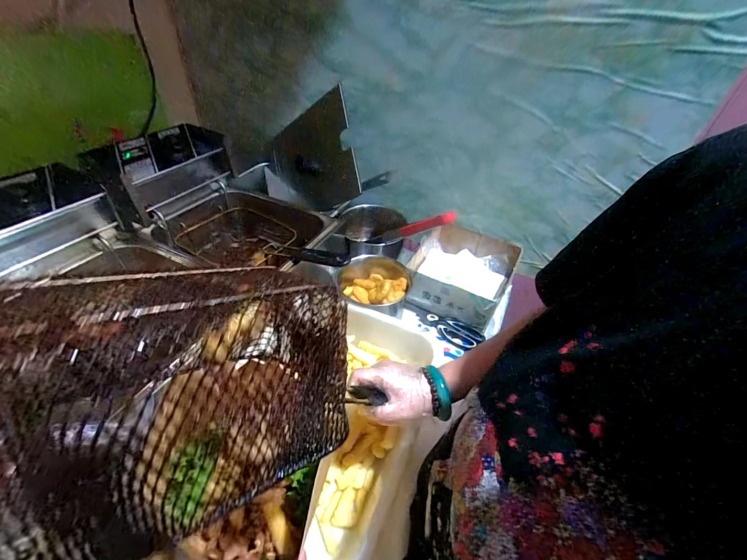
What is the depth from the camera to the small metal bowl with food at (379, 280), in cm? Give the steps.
Edges: (338, 278), (411, 278)
Real span across the line of sight ≈ 15.7 cm
Span in the image = 411 - 338 = 73 px
Focal length ≈ 330 px
Depth = focal length · real span / span in the image = 330 · 15.7 / 73 = 71.0 cm
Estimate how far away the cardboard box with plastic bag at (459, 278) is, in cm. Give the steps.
Edges: (409, 259), (504, 296)
Real span across the line of sight ≈ 24.3 cm
Span in the image = √((504 - 409)² + (296 - 259)²) = 102 px
Depth = focal length · real span / span in the image = 330 · 24.3 / 102 = 78.6 cm
